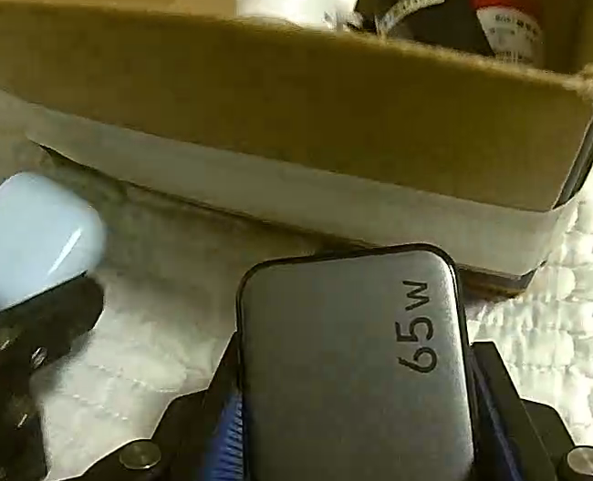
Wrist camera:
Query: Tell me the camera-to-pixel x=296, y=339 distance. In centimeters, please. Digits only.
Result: 9.9
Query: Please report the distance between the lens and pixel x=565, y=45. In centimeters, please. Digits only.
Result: 20.8
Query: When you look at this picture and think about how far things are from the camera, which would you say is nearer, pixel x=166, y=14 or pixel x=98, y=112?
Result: pixel x=166, y=14
